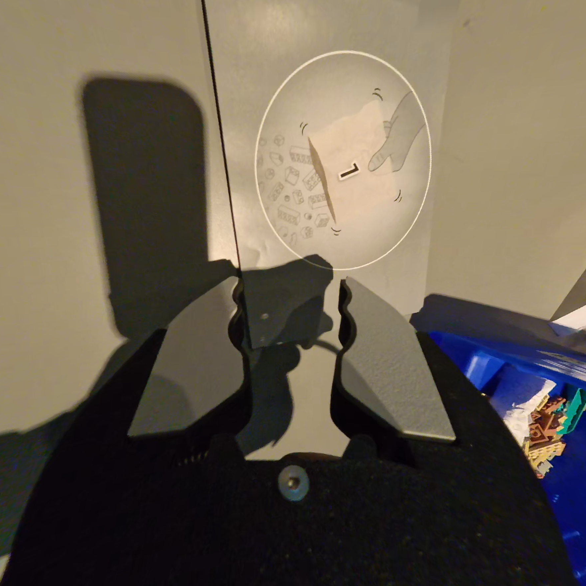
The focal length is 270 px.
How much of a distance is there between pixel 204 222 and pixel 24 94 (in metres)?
0.079

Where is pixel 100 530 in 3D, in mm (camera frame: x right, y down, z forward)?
(-31, 39, 42)

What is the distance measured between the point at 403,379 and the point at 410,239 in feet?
0.425

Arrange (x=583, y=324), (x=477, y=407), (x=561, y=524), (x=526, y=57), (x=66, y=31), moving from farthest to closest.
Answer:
(x=561, y=524), (x=583, y=324), (x=526, y=57), (x=66, y=31), (x=477, y=407)

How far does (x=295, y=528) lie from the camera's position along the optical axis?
0.043 meters

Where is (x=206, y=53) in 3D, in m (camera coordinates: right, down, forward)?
(-0.038, -0.107, 0.122)

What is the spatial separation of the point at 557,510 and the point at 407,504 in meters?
0.446

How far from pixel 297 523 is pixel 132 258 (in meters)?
0.132

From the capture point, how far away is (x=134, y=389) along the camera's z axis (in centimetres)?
7.0

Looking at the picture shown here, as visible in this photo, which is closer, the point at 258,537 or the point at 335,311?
the point at 258,537

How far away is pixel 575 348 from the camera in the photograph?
28.4 cm

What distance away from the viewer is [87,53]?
11.0cm

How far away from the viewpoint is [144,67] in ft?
0.381

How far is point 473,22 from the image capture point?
0.157 meters

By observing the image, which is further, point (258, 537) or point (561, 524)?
point (561, 524)

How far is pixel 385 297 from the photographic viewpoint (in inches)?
7.30

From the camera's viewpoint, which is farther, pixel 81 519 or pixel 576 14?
pixel 576 14

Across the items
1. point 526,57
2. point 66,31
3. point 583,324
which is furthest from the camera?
point 583,324

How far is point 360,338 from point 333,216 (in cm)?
9.2

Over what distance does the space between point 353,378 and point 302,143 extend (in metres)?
0.121

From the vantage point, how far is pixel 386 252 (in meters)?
0.177

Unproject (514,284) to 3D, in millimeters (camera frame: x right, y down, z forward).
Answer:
(188, -7, 226)

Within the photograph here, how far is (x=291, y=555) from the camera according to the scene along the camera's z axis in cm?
4.0
